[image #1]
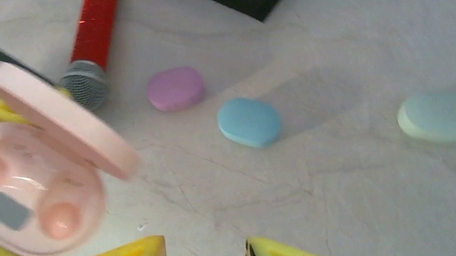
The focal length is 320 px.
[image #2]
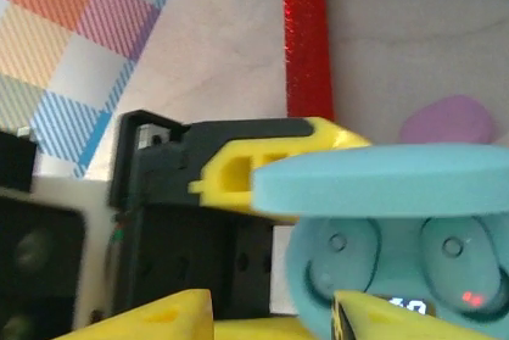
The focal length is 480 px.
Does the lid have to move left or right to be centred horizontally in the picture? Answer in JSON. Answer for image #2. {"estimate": "left"}
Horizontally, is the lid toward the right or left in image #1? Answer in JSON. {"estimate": "left"}
